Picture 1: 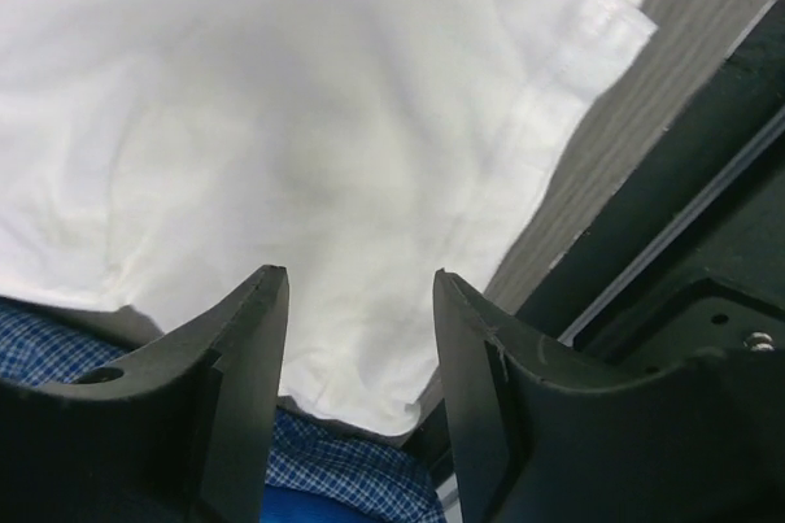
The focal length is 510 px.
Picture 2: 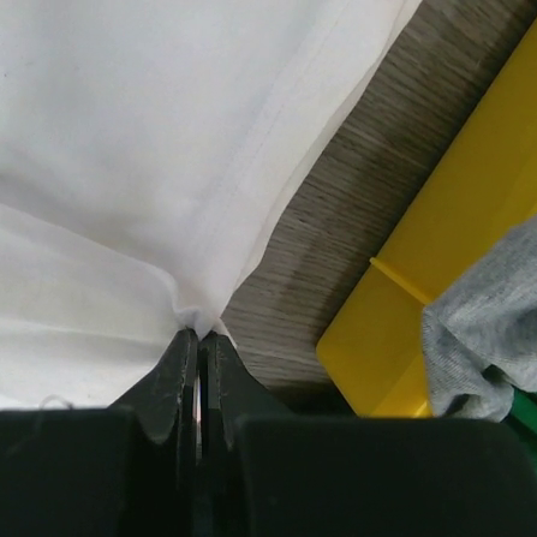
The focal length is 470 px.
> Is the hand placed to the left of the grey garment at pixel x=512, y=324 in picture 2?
yes
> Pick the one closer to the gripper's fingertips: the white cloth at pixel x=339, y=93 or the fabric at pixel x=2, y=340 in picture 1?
the white cloth
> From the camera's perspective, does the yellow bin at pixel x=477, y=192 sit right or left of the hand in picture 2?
right
